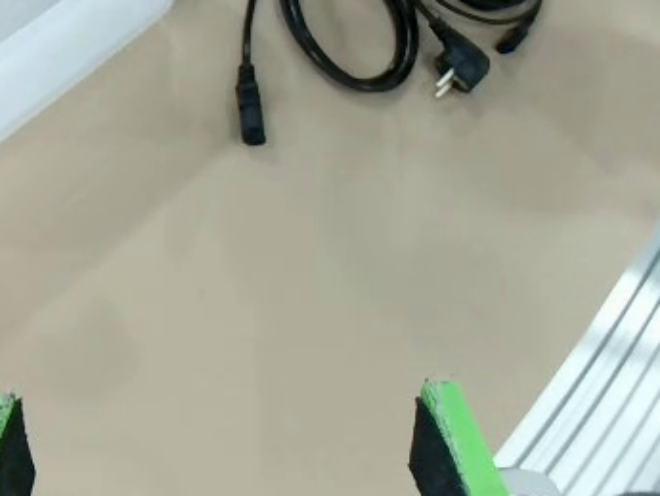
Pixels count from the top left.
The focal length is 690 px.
The distance from the camera to the surface at x=188, y=133 is 0.464 meters.
The distance from the camera to the surface at x=616, y=341 is 0.670 meters.
The distance from the camera to the surface at x=372, y=115 is 0.503 meters.
The distance from the camera to the surface at x=140, y=355 is 0.412 meters.
The distance from the camera to the surface at x=88, y=441 is 0.388 meters.
The distance from the camera to the surface at x=462, y=207 is 0.499 meters.
Measured from the camera, the surface at x=242, y=395 is 0.420 meters away.
